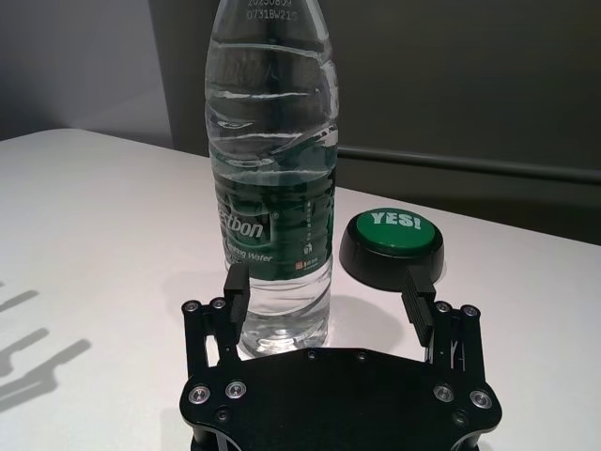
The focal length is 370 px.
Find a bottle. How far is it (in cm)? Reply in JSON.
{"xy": [269, 80], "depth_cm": 14.4}
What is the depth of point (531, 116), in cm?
72.8
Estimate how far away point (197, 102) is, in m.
0.643
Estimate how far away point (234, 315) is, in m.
0.150
